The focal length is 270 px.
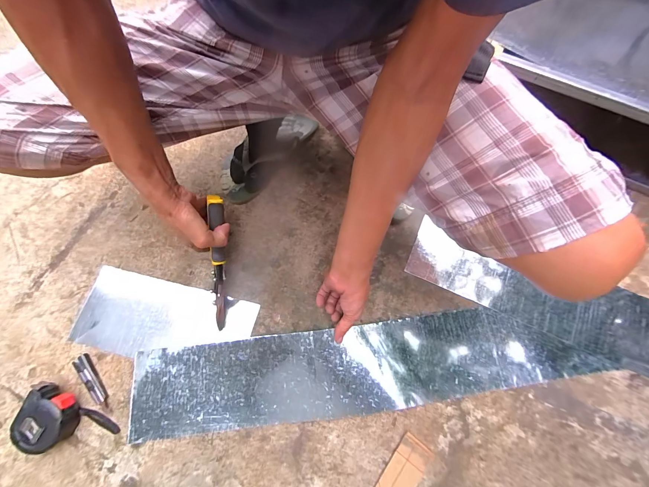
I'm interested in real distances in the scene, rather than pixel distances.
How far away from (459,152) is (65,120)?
45.8cm

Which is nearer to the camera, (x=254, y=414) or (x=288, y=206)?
(x=254, y=414)

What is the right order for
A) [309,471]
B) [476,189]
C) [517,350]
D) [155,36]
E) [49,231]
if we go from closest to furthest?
1. [476,189]
2. [155,36]
3. [309,471]
4. [517,350]
5. [49,231]

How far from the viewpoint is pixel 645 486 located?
0.429 m

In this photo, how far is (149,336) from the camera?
49.4cm

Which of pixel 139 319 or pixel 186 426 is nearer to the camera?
pixel 186 426

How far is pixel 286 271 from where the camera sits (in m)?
0.532

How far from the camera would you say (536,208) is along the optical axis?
25.6cm

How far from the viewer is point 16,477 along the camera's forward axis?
42.4 centimetres

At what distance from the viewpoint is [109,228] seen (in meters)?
0.556

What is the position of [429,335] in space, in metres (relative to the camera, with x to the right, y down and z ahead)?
(0.187, 0.164, 0.487)

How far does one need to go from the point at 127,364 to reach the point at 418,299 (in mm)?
535

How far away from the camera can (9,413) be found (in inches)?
17.87

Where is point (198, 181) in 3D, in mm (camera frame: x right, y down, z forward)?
(-272, -133, 590)

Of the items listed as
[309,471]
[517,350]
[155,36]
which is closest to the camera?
[155,36]

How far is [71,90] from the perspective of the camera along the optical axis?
0.262 m

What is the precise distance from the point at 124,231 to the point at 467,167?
2.057ft

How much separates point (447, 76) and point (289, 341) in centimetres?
42.6

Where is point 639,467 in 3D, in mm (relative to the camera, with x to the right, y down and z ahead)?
(502, 358, 435)

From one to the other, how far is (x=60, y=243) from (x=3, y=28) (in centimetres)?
70.2

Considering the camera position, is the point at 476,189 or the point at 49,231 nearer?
the point at 476,189

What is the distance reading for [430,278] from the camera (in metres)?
0.530

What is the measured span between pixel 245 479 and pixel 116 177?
0.633 metres
